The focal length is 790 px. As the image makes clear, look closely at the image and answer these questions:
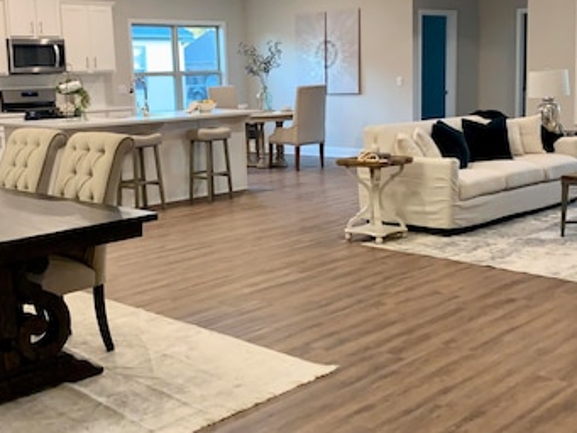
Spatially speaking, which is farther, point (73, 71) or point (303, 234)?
point (73, 71)

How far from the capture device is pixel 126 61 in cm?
1067

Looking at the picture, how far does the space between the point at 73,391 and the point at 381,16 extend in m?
8.39

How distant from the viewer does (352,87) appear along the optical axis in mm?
11038

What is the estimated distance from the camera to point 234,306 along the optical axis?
4337 mm

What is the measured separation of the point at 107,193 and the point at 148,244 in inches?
92.9

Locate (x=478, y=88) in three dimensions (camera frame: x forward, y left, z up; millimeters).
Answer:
(11708, -2809, 1899)

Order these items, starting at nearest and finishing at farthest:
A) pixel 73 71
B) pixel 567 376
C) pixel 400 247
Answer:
1. pixel 567 376
2. pixel 400 247
3. pixel 73 71

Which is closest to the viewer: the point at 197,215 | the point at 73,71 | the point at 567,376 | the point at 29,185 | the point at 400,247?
the point at 567,376

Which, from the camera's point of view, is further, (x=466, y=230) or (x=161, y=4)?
(x=161, y=4)

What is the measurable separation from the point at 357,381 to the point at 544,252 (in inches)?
101

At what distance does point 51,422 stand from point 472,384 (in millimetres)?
1659

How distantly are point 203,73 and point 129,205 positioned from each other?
4.98m

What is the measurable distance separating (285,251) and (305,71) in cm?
648

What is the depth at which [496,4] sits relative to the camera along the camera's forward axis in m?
11.4

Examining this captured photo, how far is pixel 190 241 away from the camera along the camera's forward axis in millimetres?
6077

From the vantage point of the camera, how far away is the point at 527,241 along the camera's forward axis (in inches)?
226

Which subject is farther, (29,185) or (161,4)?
(161,4)

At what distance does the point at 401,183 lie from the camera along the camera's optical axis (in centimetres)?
607

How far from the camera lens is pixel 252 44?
482 inches

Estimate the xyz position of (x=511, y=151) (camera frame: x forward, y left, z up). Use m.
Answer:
(6.93, -1.95, 0.57)

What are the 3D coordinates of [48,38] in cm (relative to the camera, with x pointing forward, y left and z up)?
(936, 289, 215)

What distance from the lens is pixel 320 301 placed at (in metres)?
4.40
